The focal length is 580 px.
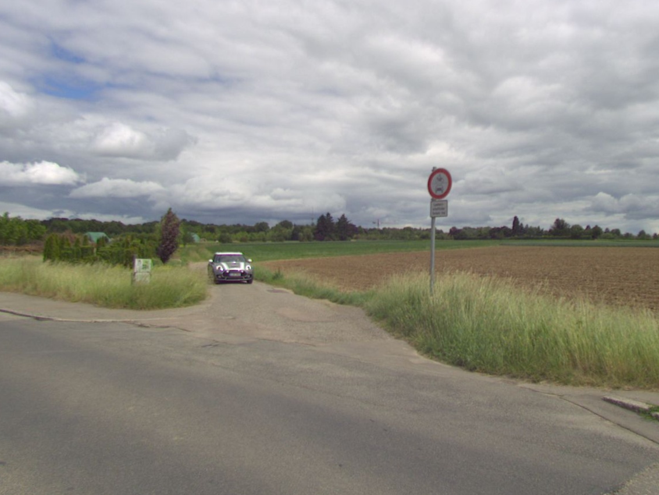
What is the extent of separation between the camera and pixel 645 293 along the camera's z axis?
22769mm

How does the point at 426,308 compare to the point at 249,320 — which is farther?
the point at 249,320

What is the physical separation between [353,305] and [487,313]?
273 inches

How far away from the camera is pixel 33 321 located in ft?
42.3

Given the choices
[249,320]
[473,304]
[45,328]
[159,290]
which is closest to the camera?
[473,304]

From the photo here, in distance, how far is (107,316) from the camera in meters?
13.5

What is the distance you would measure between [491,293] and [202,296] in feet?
31.3

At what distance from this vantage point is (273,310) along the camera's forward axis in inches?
559

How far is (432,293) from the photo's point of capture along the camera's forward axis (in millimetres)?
10520

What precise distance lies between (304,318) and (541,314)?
5085 mm

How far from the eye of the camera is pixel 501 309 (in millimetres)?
9237

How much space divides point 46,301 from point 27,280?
4.10 m

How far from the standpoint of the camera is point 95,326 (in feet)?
39.8

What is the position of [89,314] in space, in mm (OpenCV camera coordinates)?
(-5369, 1465, 13718)

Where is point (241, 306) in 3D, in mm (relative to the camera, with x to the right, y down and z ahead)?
(-2279, 1478, 15554)

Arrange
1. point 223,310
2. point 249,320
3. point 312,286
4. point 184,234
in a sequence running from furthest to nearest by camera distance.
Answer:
point 184,234
point 312,286
point 223,310
point 249,320

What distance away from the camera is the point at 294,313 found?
1373 centimetres

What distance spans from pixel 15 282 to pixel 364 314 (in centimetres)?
1377

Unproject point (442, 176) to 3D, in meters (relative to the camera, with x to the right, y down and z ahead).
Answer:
(2.15, -1.31, 10.84)

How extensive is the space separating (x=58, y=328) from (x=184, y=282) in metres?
6.02

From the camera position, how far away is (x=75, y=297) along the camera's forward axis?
16.7m

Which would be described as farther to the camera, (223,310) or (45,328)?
(223,310)

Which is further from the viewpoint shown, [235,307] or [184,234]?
[184,234]
